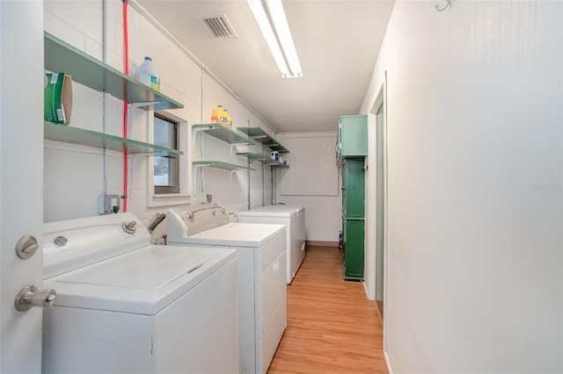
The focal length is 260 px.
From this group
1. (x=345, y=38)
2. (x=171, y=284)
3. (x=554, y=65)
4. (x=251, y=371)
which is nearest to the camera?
(x=554, y=65)

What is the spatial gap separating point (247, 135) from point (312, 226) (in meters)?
2.69

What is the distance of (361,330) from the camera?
2.33 metres

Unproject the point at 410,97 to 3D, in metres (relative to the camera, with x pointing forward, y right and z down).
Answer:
(1.35, 0.67, -0.47)

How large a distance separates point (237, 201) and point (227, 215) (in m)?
1.05

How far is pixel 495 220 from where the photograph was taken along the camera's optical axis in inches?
25.7

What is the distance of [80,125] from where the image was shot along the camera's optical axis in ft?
4.43

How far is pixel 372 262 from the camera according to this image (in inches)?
111

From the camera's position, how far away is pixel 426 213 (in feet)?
3.74

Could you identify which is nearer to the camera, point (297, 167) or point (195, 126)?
point (195, 126)

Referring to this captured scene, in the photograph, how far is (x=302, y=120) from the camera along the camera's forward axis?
473 centimetres

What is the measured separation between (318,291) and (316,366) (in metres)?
1.32

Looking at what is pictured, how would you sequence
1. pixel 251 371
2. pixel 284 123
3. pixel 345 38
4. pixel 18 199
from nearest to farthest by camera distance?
pixel 18 199, pixel 251 371, pixel 345 38, pixel 284 123

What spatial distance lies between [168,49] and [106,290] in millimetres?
1879

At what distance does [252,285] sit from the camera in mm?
1640

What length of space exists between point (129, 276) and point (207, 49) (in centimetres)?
201

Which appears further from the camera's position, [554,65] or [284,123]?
[284,123]

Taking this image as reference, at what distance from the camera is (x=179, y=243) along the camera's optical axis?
1.74m

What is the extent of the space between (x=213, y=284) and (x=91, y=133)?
0.87 m

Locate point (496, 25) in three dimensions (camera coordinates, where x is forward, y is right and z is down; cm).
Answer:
(64, 53, -40)

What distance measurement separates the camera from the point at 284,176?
5.81m

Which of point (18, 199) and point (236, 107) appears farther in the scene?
point (236, 107)

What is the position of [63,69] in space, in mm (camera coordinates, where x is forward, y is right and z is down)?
(1214, -1019, -549)
